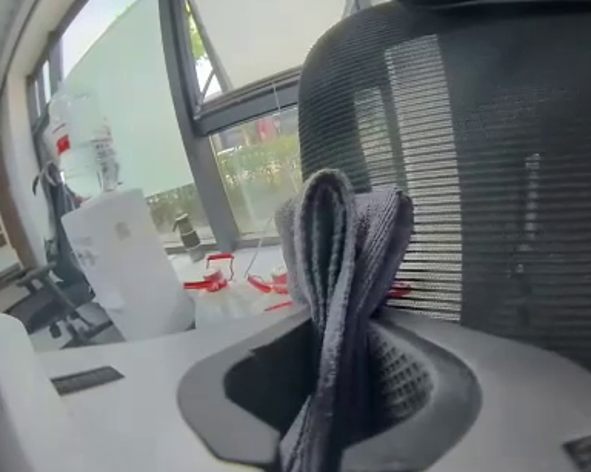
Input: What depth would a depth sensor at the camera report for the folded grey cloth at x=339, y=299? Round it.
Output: About 4 in from the camera.
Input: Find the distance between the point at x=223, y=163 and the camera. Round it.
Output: I'd say 47 in.
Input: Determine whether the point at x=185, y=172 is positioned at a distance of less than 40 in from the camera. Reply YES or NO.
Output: NO
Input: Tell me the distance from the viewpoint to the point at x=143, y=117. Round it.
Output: I'd say 48 in.
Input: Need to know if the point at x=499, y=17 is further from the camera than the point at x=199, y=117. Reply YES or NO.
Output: NO
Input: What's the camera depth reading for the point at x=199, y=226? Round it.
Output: About 58 in.
